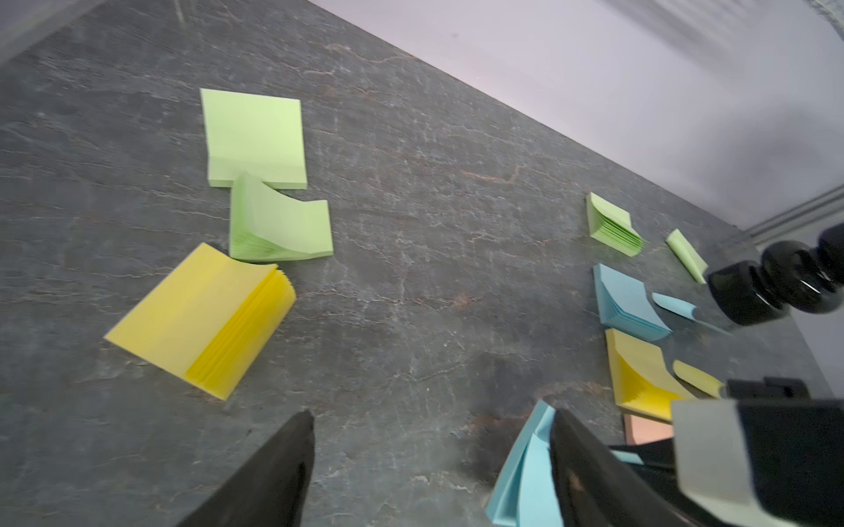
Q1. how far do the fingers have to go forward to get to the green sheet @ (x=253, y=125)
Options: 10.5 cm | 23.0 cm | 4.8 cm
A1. 23.0 cm

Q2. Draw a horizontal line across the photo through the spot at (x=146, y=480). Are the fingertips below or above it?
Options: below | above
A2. above

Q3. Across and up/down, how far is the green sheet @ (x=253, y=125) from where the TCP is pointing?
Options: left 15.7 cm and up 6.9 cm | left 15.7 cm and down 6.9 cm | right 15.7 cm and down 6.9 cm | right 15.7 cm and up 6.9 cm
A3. left 15.7 cm and up 6.9 cm

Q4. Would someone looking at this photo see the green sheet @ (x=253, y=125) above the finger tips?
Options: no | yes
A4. yes

